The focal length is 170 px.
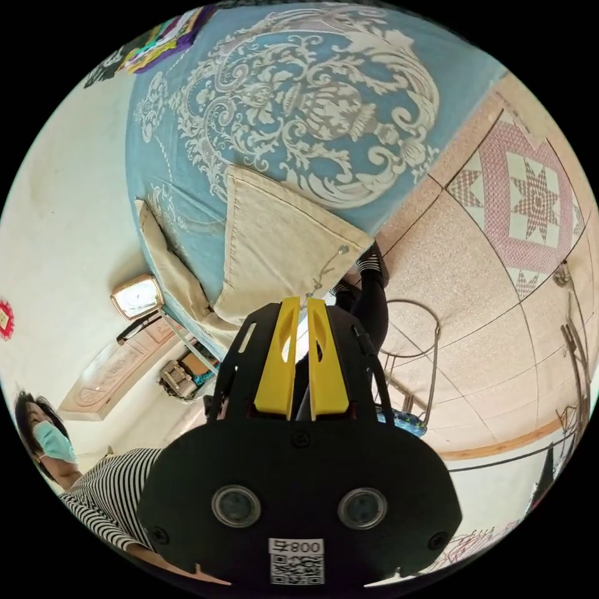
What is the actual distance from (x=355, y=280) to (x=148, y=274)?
1231 mm

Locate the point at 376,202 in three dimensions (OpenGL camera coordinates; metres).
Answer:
(0.071, 0.098, -0.141)

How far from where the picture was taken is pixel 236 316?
1.403 feet

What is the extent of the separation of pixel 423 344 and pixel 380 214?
1037 millimetres

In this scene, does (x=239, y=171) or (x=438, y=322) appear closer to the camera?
(x=239, y=171)

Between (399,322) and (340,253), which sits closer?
(340,253)

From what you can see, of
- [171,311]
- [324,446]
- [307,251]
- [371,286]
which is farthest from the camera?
[171,311]

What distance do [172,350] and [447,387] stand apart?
9.585 feet

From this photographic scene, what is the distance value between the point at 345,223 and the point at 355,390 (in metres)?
0.160

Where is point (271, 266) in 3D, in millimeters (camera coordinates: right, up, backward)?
(-49, 61, -265)

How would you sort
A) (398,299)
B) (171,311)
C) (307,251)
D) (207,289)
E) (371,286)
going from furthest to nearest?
(171,311), (398,299), (371,286), (207,289), (307,251)

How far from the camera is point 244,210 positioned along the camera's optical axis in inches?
8.91

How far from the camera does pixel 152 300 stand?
3.193 ft

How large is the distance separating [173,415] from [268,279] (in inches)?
133.96

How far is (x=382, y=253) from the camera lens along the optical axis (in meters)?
0.751

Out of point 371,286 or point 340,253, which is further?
point 371,286

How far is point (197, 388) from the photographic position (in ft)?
6.894

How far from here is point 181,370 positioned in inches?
75.58

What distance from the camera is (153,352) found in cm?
163.0

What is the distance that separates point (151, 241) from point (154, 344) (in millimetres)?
1822

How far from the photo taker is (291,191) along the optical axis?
174mm

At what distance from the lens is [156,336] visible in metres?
1.531

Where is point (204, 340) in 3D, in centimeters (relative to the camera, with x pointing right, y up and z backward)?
(-59.1, -21.3, -95.3)
